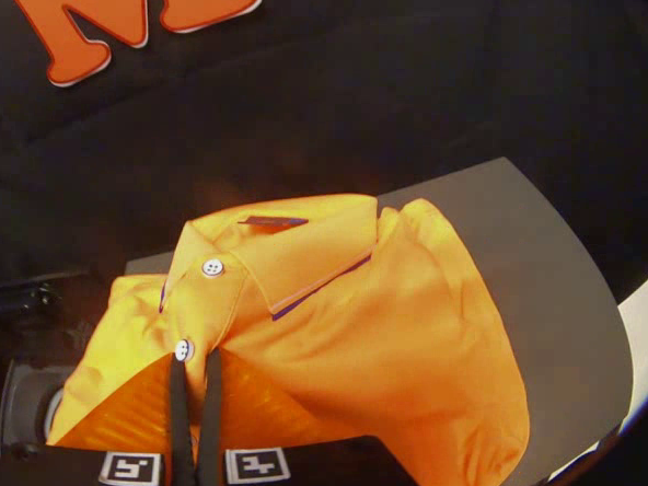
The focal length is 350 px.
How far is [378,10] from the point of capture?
43.0 cm

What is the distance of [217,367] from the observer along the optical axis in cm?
11.7

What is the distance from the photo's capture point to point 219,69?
1.482ft

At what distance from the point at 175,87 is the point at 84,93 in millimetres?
153

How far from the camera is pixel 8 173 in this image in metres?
0.476

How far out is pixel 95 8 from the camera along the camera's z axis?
30.4cm

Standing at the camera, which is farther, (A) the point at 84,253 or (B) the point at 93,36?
(A) the point at 84,253

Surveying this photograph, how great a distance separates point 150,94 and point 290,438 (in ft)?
1.812

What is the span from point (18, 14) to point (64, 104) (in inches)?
8.07

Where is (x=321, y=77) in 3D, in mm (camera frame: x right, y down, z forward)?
(14, -295, 505)

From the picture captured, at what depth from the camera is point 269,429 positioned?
0.087 metres

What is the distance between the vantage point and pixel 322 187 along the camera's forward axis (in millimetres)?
697

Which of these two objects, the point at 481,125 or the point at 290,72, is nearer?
the point at 290,72

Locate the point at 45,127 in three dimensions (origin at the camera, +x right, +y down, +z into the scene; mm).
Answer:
(-462, -226, 430)

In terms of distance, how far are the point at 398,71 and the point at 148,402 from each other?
608mm

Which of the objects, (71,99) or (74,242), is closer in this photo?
(71,99)

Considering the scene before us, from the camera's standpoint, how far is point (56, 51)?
33.4 cm

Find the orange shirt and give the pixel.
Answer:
(350,333)
